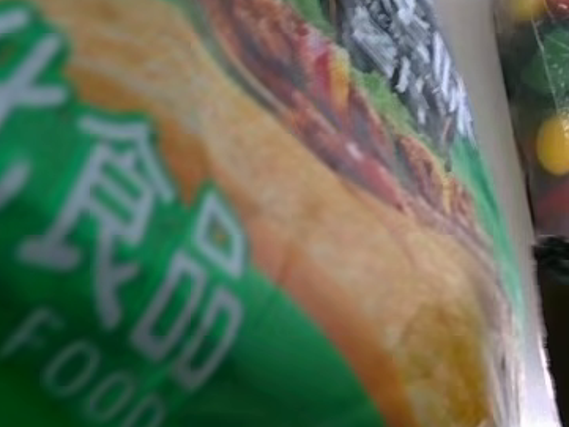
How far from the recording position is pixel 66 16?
0.199ft

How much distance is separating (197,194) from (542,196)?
34.8cm

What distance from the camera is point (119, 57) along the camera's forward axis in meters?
0.06

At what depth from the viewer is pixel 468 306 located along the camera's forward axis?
0.292 feet

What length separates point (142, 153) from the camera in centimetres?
6.3

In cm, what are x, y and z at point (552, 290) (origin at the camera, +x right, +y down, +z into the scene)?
(3.9, 1.1, 9.0)

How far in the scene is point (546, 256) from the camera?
0.10 metres

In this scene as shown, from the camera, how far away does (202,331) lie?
6.2 centimetres

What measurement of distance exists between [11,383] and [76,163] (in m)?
0.02

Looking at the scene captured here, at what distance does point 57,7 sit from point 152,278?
28 mm

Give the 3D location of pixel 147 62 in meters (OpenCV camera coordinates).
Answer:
(-0.015, -0.016, 0.066)

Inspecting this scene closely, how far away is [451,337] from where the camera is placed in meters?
0.08

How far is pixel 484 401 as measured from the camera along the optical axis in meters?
0.09

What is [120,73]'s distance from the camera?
0.06 metres

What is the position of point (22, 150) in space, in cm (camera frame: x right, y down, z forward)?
(-2.3, -0.6, 5.5)

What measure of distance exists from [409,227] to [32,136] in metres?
0.05

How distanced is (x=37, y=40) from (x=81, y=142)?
10 millimetres
